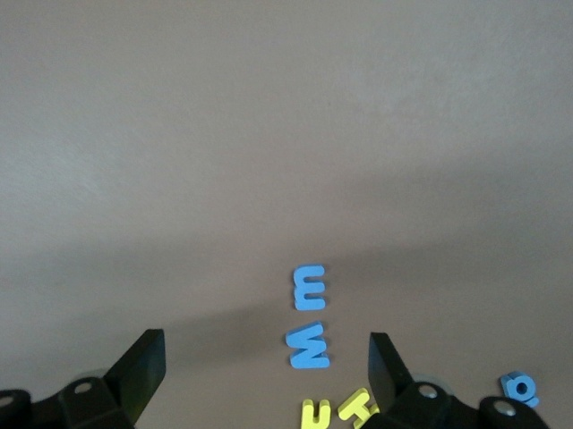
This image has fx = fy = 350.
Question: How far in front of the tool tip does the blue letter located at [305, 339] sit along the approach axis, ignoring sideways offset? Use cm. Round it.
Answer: approximately 12 cm

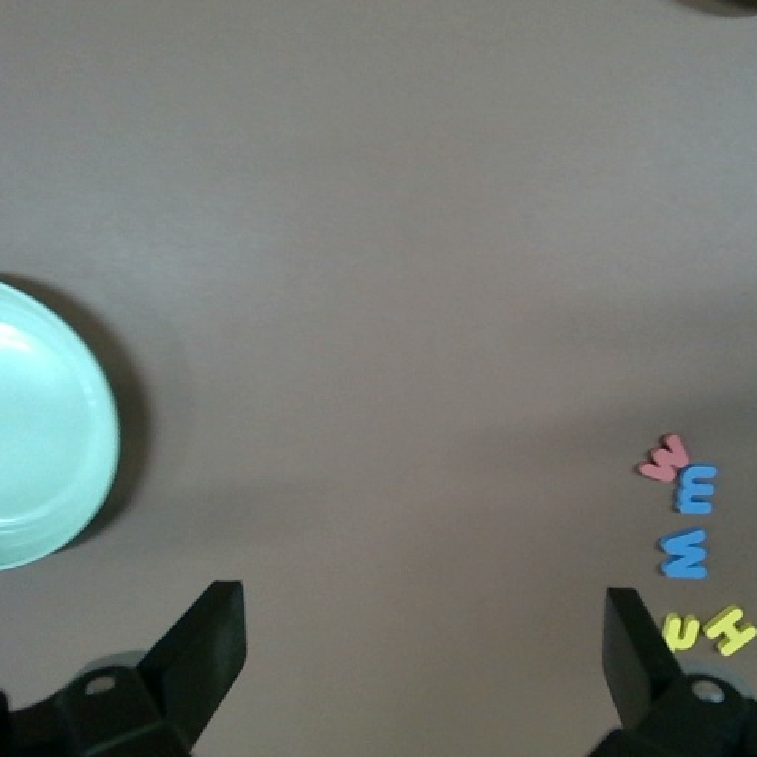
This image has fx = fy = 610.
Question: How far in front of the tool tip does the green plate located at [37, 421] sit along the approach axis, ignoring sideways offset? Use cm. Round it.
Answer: approximately 25 cm

